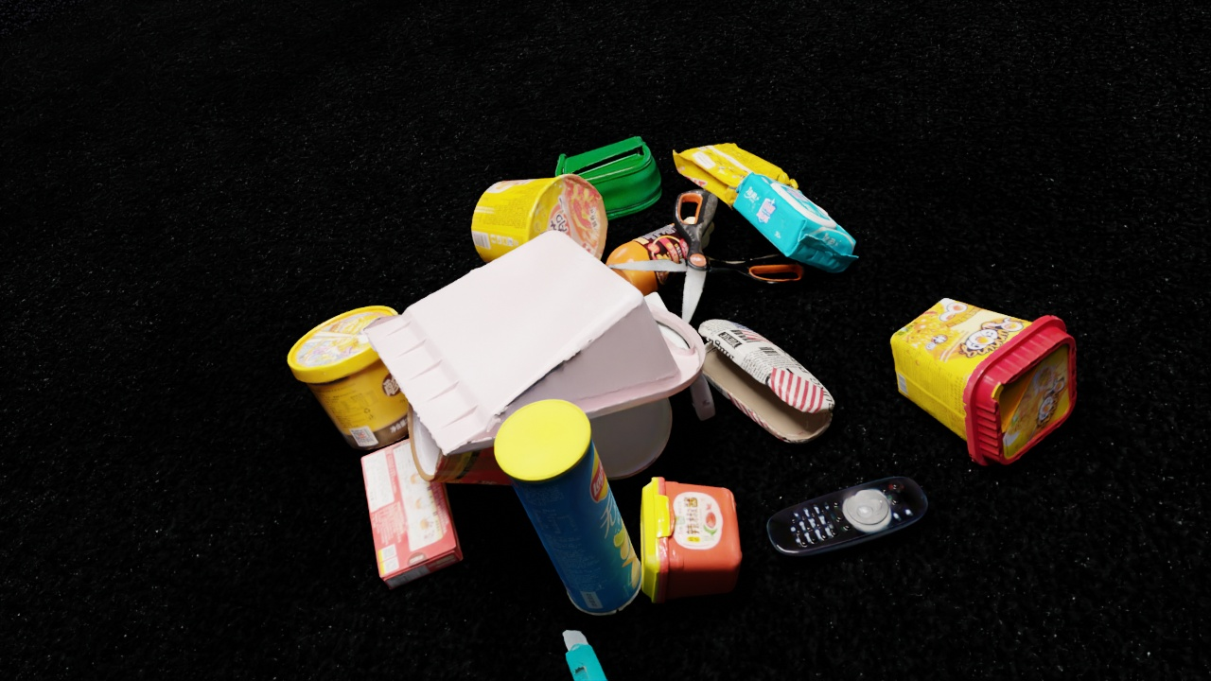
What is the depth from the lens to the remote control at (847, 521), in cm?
74.1
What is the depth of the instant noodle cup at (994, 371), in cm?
77.0
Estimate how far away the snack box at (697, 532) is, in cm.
73.3
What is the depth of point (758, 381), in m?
0.802
